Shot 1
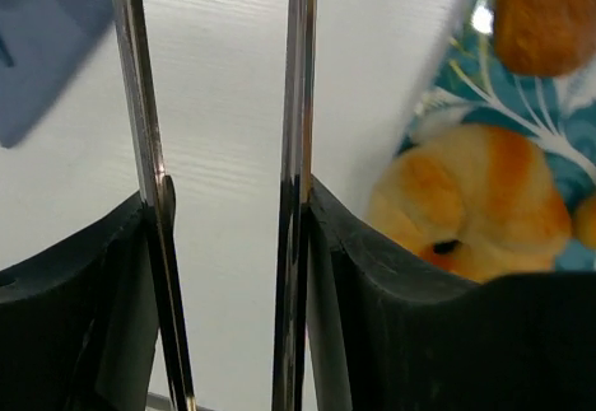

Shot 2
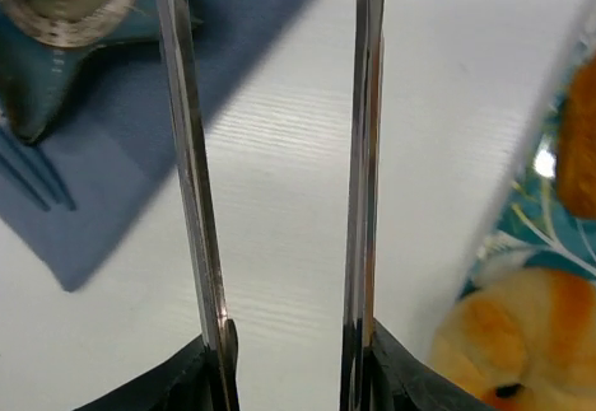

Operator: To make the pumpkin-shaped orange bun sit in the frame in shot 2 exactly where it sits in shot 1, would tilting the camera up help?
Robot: No.
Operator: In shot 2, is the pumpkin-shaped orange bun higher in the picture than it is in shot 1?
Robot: No.
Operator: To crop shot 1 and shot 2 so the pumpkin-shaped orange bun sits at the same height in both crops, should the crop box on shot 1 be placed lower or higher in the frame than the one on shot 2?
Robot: Higher.
